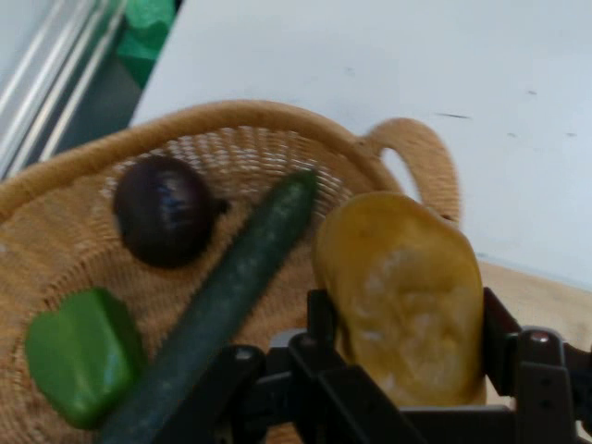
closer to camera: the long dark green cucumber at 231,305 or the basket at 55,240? The long dark green cucumber.
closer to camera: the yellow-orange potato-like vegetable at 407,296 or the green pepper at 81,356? The yellow-orange potato-like vegetable.
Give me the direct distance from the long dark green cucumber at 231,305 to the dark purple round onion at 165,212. About 78 mm.
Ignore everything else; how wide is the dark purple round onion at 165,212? About 75 mm.
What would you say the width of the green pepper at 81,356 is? About 79 mm.
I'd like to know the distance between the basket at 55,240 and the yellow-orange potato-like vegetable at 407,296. About 348 mm.
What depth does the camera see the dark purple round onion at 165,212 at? About 377 mm.
